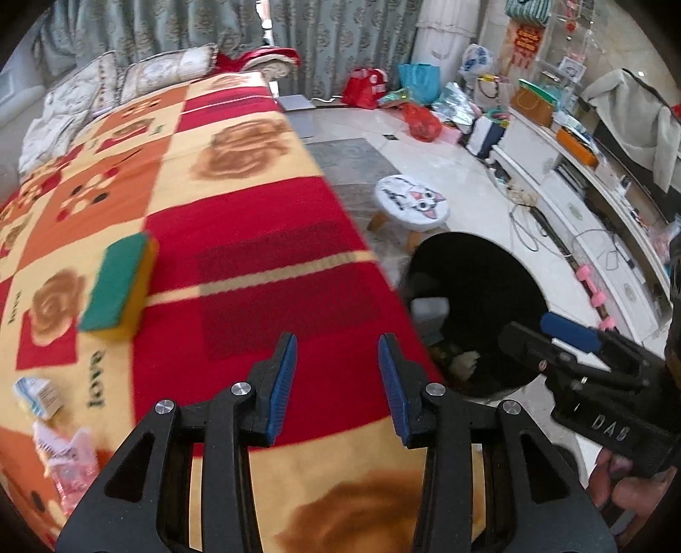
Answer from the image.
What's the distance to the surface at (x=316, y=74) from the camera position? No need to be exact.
160 cm

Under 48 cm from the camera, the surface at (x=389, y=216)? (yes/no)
no

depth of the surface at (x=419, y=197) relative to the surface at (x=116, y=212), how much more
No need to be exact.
58 cm

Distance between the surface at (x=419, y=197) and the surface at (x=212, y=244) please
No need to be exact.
76 cm

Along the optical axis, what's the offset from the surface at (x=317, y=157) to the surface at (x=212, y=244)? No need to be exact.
-99 cm

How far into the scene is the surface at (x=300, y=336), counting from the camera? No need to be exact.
19 cm

